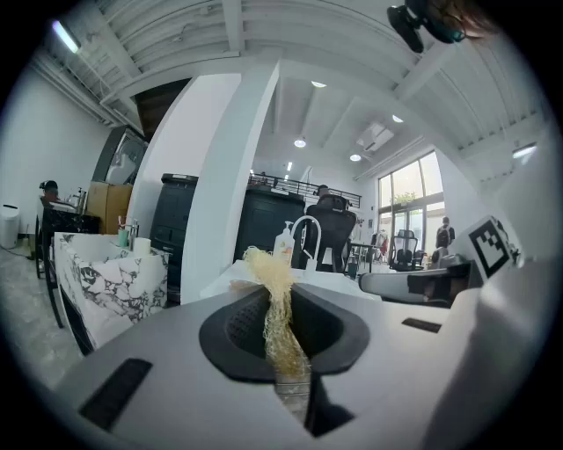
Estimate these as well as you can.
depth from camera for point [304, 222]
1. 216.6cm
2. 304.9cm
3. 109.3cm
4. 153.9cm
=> 3
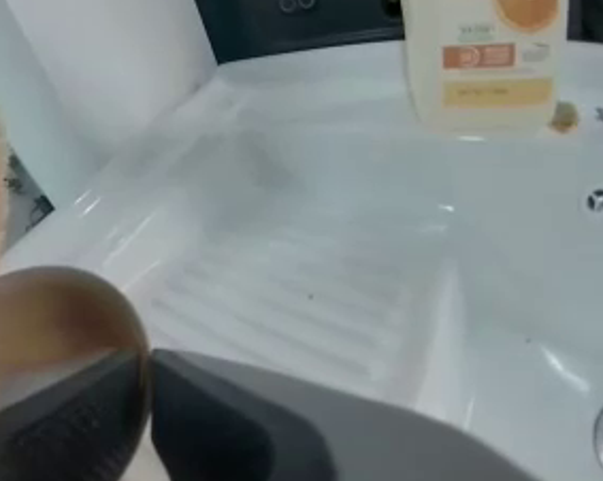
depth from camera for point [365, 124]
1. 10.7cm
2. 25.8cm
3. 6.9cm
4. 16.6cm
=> 2
